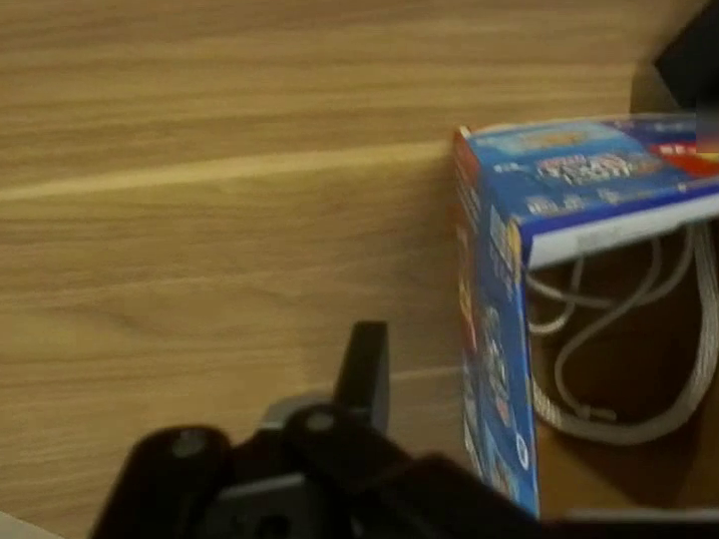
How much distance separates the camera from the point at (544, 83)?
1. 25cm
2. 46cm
2. 46cm
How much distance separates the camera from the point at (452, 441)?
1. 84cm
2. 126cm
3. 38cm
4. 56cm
4. 56cm
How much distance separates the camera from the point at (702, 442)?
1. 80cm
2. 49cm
2. 49cm
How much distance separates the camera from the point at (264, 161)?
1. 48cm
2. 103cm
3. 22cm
1. 48cm
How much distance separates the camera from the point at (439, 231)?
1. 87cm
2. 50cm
2. 50cm
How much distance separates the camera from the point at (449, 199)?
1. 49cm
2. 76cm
1. 49cm
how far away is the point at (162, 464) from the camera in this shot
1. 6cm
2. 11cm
2. 11cm
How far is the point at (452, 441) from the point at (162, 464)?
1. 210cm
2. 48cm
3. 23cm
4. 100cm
2. 48cm
